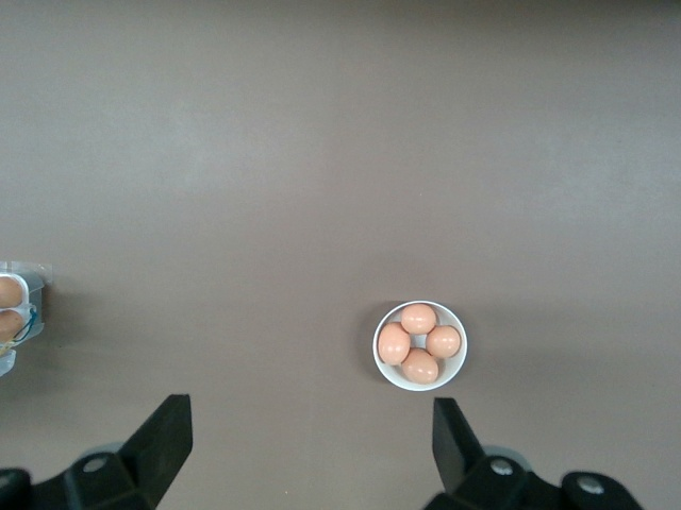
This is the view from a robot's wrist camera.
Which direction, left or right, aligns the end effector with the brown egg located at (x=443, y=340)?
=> right
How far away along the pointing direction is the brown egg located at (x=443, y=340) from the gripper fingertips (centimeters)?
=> 35 cm
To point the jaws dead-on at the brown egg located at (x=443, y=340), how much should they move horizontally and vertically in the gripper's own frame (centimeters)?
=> right 14 cm / down 9 cm
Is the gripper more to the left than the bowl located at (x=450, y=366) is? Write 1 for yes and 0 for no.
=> 1
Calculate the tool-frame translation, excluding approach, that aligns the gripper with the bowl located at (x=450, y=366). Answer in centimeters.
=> right 15 cm / down 12 cm
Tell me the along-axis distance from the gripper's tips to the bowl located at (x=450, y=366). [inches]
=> 14 in
